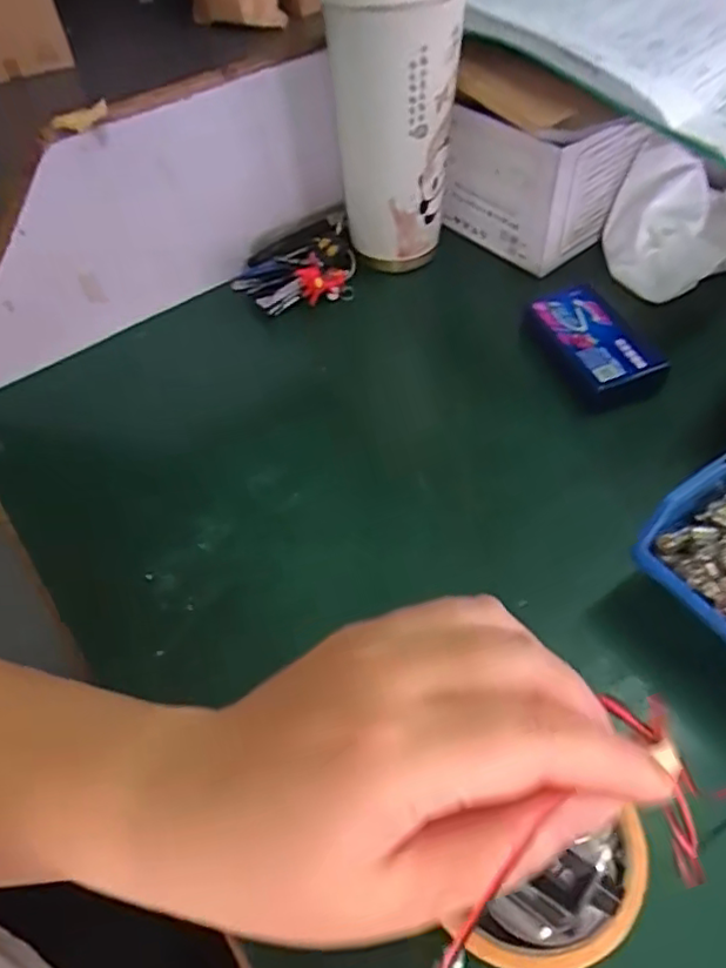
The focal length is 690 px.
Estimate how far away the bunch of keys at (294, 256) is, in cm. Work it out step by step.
Edges: (230, 285), (355, 254)
Actual size ~ 9.2 cm
Apparent size = sqrt((355 - 230)**2 + (285 - 254)**2) = 129 px
Distance = focal length * actual size / apparent size = 690 * 9.2 / 129 = 49.2 cm
